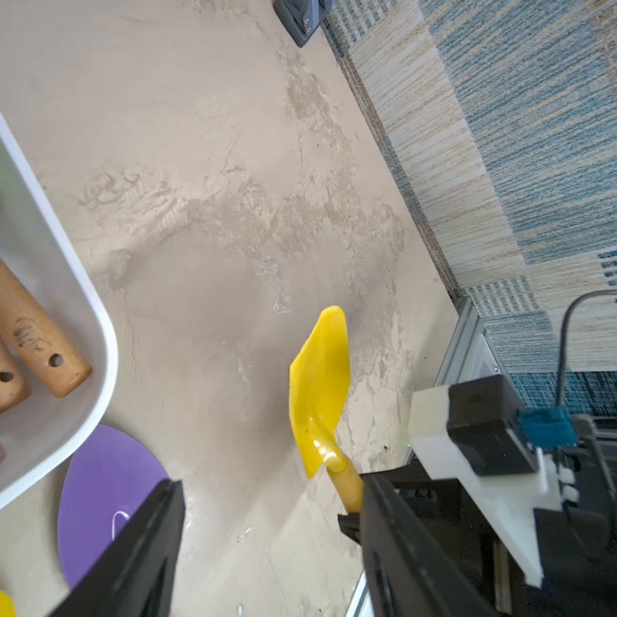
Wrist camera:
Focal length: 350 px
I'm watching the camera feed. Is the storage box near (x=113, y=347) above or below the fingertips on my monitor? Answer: Above
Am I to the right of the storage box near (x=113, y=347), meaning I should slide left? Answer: Yes
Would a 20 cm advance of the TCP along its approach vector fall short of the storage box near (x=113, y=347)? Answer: No
